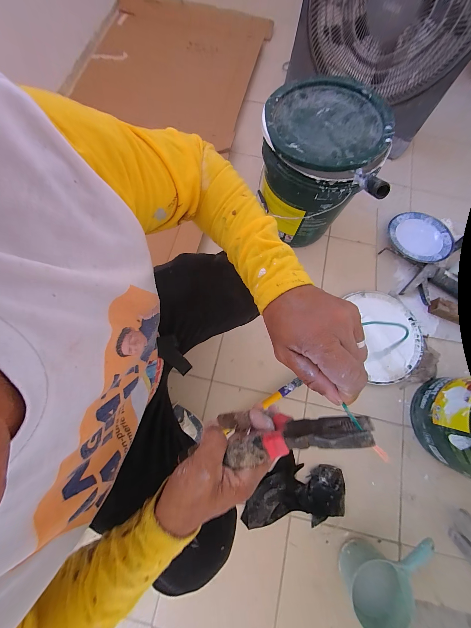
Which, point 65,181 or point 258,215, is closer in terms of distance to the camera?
point 65,181

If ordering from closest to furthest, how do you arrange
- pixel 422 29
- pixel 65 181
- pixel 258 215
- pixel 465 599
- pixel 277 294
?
pixel 65 181 → pixel 277 294 → pixel 258 215 → pixel 465 599 → pixel 422 29

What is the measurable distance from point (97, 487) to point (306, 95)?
0.877m

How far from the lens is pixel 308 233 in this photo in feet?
2.452

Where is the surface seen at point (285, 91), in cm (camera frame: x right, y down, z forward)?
(12.9, -57.7, 57.0)

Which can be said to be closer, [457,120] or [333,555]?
[333,555]

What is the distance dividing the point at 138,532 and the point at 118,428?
0.101 meters

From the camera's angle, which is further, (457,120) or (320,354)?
(457,120)

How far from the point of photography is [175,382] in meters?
0.715

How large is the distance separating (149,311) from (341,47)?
4.303 ft

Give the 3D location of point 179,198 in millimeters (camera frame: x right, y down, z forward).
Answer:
(-63, -130, 247)

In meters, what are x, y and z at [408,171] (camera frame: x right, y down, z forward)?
(0.777, -0.639, 0.988)

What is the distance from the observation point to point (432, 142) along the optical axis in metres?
1.055

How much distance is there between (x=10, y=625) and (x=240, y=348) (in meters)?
0.635

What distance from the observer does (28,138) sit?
122 millimetres

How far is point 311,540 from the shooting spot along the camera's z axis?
0.612 metres

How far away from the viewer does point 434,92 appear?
0.824 m

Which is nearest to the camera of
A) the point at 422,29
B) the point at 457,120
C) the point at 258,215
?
the point at 258,215

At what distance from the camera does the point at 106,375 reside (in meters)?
0.193

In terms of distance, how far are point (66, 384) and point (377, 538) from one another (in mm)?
915

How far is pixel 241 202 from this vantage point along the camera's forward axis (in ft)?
0.863

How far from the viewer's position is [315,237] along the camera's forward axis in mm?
786

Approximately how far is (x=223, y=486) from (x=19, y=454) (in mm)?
154
